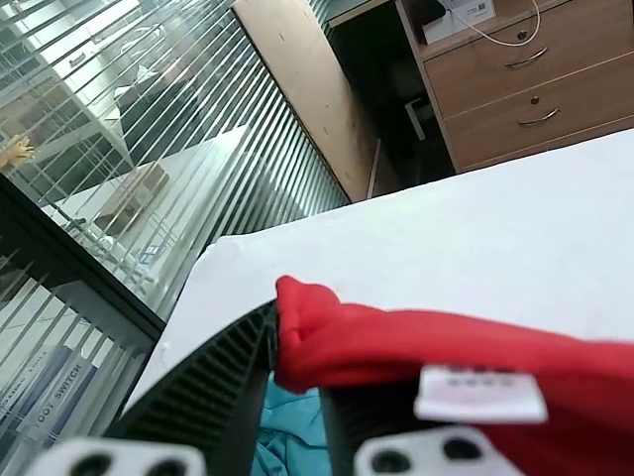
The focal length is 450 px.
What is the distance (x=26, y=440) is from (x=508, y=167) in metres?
0.75

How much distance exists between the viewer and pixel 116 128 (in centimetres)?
82.6

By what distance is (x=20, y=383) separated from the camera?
613 mm

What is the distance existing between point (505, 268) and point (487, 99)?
1137mm

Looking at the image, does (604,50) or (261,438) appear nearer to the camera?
(261,438)

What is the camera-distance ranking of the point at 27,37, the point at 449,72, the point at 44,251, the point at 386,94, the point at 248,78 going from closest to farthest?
the point at 44,251
the point at 27,37
the point at 248,78
the point at 449,72
the point at 386,94

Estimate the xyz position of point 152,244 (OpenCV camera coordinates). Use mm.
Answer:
(-313, 13, 853)

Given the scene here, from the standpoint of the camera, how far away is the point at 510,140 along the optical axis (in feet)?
4.97

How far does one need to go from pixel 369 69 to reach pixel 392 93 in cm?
15.2

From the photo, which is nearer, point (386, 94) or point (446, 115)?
point (446, 115)

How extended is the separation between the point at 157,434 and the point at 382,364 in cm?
4.5

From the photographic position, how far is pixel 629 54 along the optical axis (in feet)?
4.14

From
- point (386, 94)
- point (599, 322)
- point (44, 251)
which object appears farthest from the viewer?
point (386, 94)

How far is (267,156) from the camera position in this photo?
4.157ft

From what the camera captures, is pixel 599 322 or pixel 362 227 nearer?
pixel 599 322

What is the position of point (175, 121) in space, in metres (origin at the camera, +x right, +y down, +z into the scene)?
(-0.305, -0.251, 0.971)

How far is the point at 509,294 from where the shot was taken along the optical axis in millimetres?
456

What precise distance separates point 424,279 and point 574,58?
1.16 m

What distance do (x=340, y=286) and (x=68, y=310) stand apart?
406mm

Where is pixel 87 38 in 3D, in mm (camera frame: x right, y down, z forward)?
(-403, -350, 789)

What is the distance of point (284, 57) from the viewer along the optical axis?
4.573ft

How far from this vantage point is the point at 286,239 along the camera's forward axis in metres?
0.73

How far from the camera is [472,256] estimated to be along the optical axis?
51.6 cm
